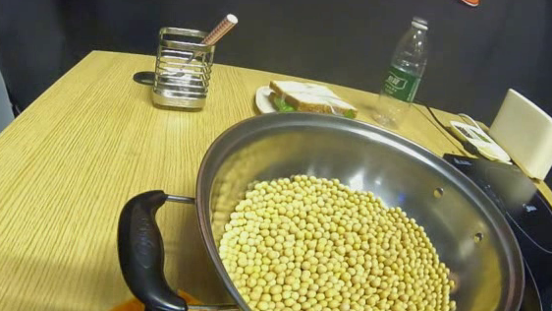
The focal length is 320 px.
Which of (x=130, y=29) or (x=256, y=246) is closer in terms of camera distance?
(x=256, y=246)

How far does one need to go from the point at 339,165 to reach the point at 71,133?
0.936ft

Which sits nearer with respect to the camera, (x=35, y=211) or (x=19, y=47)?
(x=35, y=211)

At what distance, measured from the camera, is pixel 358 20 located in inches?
26.62

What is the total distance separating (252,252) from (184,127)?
199 millimetres

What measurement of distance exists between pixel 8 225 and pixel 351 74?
77.1 centimetres

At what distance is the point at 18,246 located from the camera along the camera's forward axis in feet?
0.485

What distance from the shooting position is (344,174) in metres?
0.336

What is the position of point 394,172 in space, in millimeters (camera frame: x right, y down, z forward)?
(135, 22, 336)

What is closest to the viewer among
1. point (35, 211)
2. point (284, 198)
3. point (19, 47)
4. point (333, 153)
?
point (35, 211)

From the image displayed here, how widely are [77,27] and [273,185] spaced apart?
654mm

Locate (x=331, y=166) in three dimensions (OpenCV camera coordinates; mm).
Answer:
(60, 14, 333)

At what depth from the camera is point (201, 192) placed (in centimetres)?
17.7

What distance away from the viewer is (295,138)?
0.310 meters

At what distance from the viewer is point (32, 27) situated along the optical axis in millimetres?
502

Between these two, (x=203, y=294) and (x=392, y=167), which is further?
(x=392, y=167)

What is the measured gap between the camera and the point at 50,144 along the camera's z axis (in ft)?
0.798

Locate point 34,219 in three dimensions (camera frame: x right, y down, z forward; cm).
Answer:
(-16.7, 5.7, 17.2)

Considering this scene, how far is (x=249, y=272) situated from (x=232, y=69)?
487 mm

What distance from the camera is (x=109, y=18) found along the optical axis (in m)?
0.582

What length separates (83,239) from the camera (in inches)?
7.04

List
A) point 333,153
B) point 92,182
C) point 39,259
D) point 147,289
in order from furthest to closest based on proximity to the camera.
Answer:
point 333,153 > point 92,182 > point 39,259 > point 147,289

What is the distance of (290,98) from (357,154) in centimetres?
15.0
